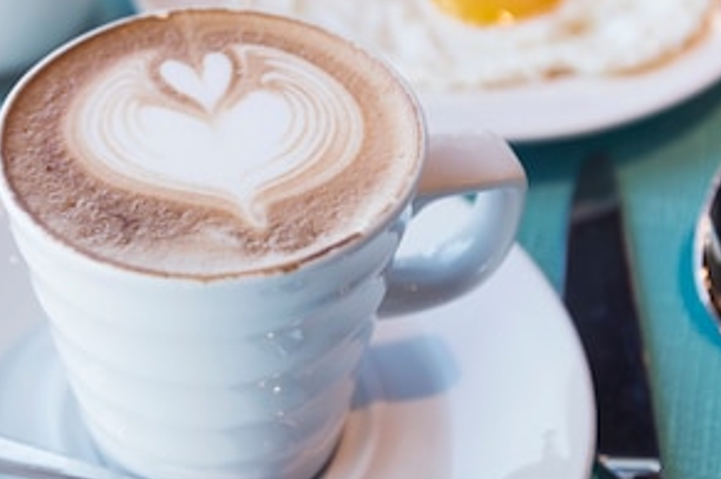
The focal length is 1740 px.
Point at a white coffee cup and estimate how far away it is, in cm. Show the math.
Location: (235, 233)
Edge pixels: (141, 475), (314, 30)
Size in pixels = sqrt((314 - 141)^2 + (475 - 30)^2) = 477 px
Real size: about 11.4 cm
Depth = focal length * real size / size in pixels = 1740 * 11.4 / 477 = 41.6 cm
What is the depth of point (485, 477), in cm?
42.8
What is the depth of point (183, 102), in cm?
43.1
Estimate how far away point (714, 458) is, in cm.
45.0
